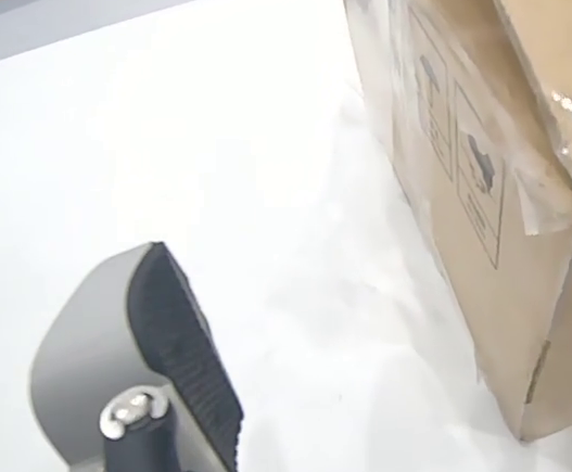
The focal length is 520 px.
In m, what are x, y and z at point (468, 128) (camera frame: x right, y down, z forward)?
(0.048, -0.030, 0.134)

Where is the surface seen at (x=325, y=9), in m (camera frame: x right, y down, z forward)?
(0.032, -0.190, 0.443)

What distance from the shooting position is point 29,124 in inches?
17.52

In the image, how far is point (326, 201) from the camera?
32.3 cm

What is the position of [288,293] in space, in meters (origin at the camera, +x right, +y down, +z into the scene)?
(0.002, 0.031, 0.292)

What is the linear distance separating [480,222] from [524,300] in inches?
1.17

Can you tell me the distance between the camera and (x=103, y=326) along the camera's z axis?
0.093 metres

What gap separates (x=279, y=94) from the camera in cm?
39.3

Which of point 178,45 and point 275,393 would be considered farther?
point 178,45

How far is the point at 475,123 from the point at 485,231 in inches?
1.53

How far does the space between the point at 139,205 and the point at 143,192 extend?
0.011m

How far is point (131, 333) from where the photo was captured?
9.2cm

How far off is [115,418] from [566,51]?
0.108 metres

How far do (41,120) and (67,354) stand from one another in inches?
15.49

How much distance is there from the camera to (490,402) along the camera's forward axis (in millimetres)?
224

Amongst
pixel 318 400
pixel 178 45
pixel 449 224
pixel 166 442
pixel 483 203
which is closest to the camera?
pixel 166 442

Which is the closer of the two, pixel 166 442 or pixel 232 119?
pixel 166 442

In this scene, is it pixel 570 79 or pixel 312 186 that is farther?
pixel 312 186

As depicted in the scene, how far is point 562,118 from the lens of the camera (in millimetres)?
95

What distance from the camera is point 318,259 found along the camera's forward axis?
0.980ft

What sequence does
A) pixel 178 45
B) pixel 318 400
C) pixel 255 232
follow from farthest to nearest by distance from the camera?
pixel 178 45
pixel 255 232
pixel 318 400

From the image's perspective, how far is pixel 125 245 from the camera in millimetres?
345
